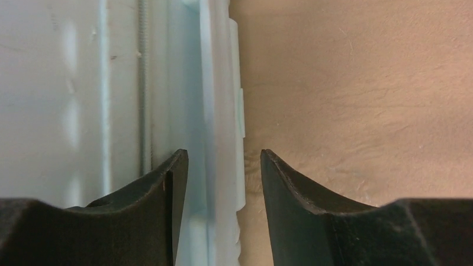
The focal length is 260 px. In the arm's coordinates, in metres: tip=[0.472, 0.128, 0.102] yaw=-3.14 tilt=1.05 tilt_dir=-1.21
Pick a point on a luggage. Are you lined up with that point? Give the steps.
Luggage: pixel (60, 70)
Going straight down, the gripper lands at: (224, 154)
Error right in the image ≈ -0.018 m
Error up in the image ≈ 0.033 m
Image right, in the arm's axes = (cos(yaw), sin(yaw)) = (cos(-3.14), sin(-3.14)) = (-1.000, -0.002)
Image up, in the arm's axes = (-sin(yaw), cos(yaw)) = (0.002, -1.000)
Move = error right × image right + error up × image up = -0.018 × (-1.000, -0.002) + 0.033 × (0.002, -1.000) = (0.018, -0.033) m
Target = tip + move = (0.472, 0.128) + (0.018, -0.033) = (0.490, 0.095) m
Length of the move = √(0.018² + (-0.033)²) = 0.038 m
Lined up (within 0.02 m)? 0.038 ≥ 0.02, so no
